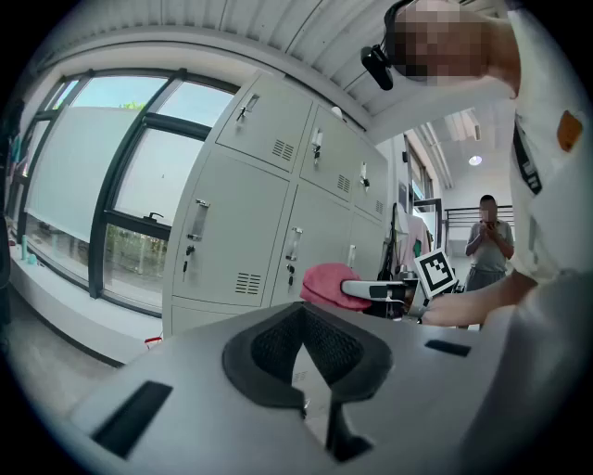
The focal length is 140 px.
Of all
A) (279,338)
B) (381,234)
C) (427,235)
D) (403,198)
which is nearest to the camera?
(279,338)

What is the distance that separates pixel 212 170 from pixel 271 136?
22.7 cm

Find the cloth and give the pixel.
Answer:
[329, 284]

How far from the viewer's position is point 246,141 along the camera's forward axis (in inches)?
14.87

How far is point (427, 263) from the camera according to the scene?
7.02 inches

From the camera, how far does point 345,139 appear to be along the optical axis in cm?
58.6

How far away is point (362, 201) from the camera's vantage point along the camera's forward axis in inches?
25.33

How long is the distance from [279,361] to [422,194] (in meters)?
5.527

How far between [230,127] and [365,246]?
0.746 metres

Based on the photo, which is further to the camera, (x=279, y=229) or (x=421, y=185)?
(x=421, y=185)

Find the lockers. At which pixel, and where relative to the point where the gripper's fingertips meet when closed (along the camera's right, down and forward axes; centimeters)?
[232, 232], offset (-19.5, -6.5, 26.2)

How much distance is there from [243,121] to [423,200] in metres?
4.303

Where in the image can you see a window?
[97, 184]

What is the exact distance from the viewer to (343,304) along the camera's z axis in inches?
8.75

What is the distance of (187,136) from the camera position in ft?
2.547

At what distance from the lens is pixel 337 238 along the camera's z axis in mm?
564

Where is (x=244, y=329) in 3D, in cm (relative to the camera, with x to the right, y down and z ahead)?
(-3.0, 5.2, 6.7)

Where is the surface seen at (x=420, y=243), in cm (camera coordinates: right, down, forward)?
(117.1, 6.9, 109.8)

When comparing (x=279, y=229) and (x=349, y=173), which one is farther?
(x=349, y=173)

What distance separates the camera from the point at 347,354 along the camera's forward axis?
0.196ft
